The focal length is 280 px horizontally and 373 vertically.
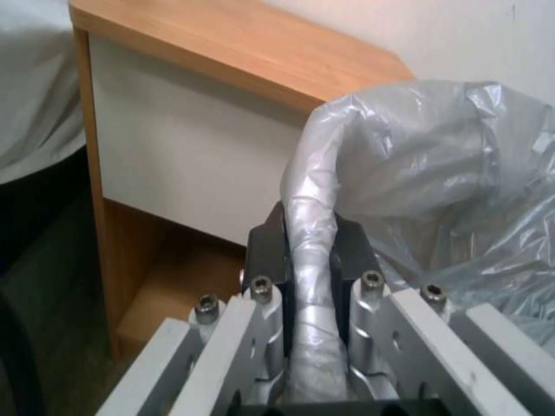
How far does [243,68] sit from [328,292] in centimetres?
21.5

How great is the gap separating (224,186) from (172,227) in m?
0.368

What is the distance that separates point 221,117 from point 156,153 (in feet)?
0.277

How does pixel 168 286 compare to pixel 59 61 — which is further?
pixel 168 286

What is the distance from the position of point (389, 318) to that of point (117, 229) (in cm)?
41.9

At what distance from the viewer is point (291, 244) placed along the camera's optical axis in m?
0.111

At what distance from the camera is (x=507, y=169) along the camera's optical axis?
151 mm

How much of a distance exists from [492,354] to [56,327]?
62.8 centimetres

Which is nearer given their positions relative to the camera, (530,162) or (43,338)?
(530,162)

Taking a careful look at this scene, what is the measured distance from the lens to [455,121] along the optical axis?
14.3cm

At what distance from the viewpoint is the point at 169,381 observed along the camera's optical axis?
72 mm

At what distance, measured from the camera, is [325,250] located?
0.106m

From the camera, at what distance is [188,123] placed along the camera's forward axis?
11.65 inches

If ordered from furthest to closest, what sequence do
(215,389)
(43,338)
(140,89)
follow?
(43,338) > (140,89) > (215,389)

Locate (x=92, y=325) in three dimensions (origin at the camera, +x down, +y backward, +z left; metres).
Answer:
(0.161, -0.512, 0.341)

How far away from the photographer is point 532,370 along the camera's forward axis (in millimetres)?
63

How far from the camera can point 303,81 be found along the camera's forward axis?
0.296 metres

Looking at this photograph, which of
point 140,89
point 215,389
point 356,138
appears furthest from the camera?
point 140,89

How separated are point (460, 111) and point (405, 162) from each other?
0.106ft

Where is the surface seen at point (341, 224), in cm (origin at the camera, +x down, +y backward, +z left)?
(0.5, -11.9, -2.7)

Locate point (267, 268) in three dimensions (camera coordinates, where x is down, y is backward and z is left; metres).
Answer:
(0.016, -0.101, 0.003)

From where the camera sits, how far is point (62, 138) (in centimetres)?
33.9

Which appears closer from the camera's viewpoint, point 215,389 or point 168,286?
point 215,389
